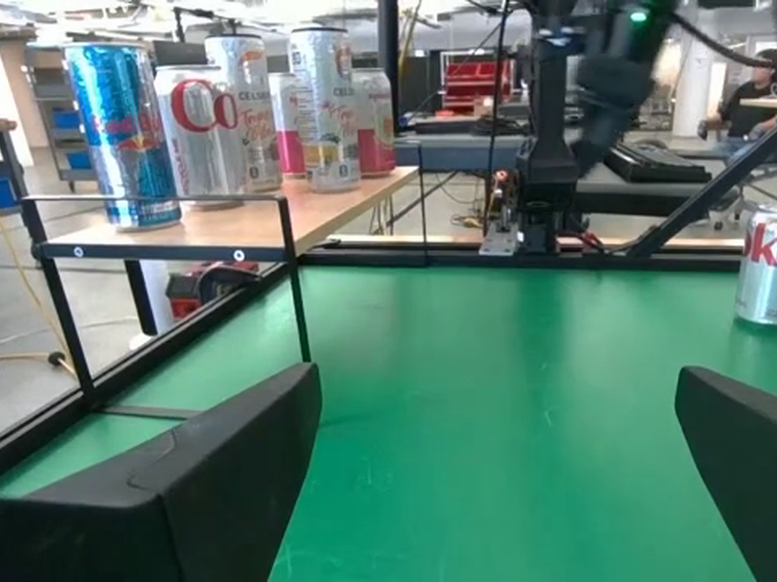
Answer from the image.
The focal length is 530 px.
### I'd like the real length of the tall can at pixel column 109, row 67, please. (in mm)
131 millimetres

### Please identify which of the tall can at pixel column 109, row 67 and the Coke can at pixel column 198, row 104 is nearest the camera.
The tall can

